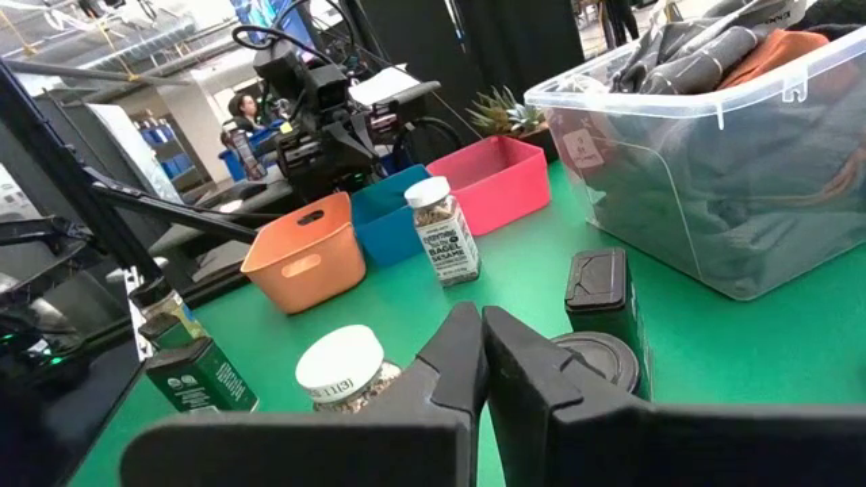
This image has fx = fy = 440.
The jar seen at (344,372): how far in front of the fingers, along the direction the hand points? A rough figure will do. Tell me briefly.
8 cm from the fingertips.
How far to the left or right of where the gripper is pointing is the jar seen at (344,372)? A rough figure will do. Tell me briefly.
6 cm left, approximately.
